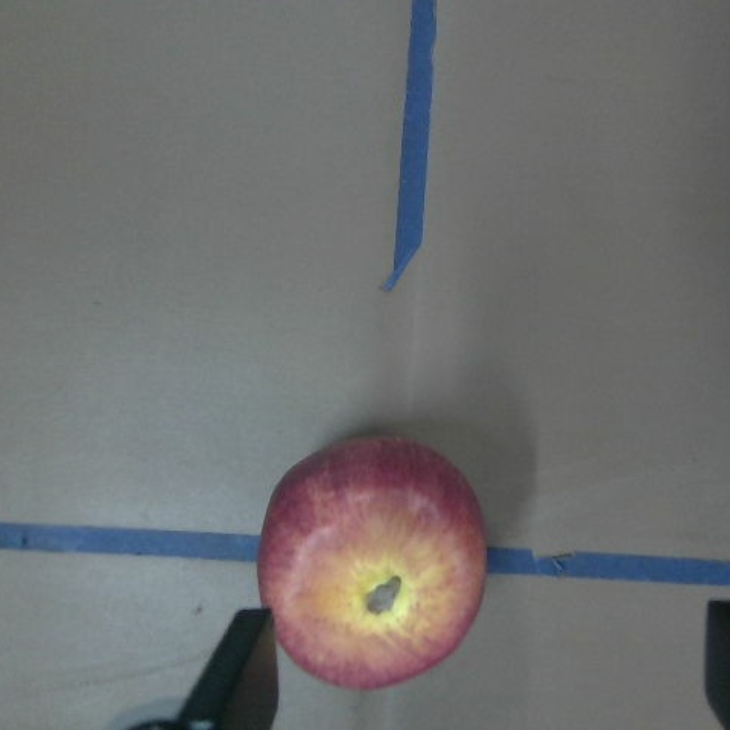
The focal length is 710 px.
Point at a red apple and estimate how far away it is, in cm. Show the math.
Pixel: (371, 551)
Opposite edges: (371, 438), (371, 688)
Size in pixels = 688 - 438 = 250 px
True size ≈ 7.4 cm
Depth = focal length · true size / size in pixels = 710 · 7.4 / 250 = 21.0 cm
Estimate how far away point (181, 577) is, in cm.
26.7
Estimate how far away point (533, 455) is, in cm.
26.8
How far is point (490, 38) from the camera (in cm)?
26.6
